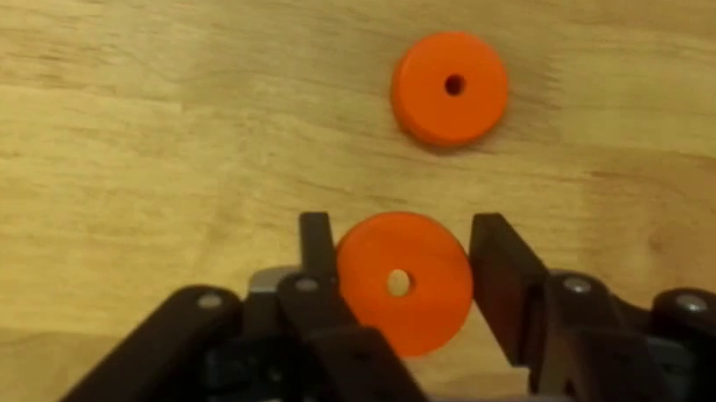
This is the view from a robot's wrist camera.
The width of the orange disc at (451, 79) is 3.7 cm.
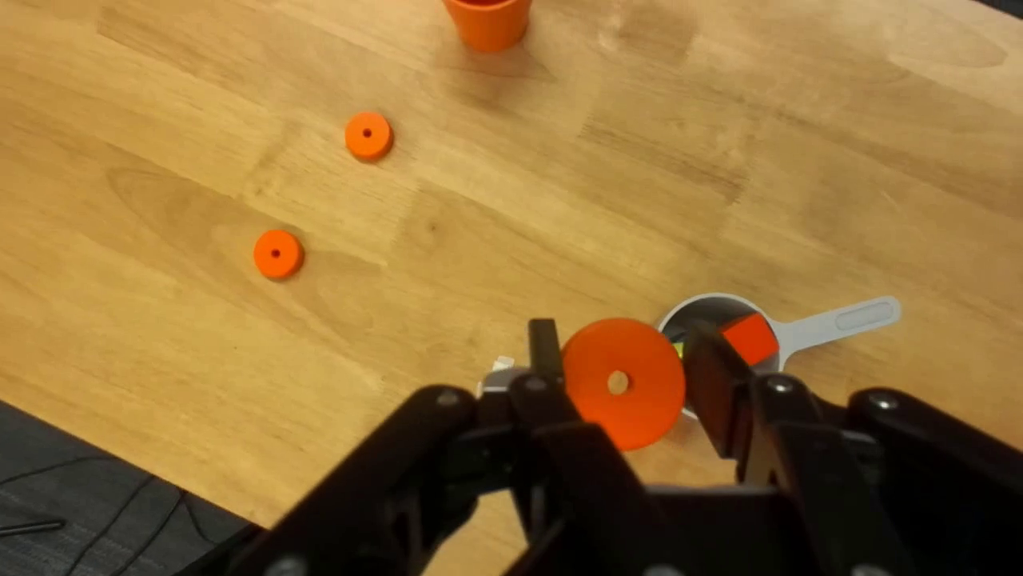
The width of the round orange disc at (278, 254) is 3.9 cm.
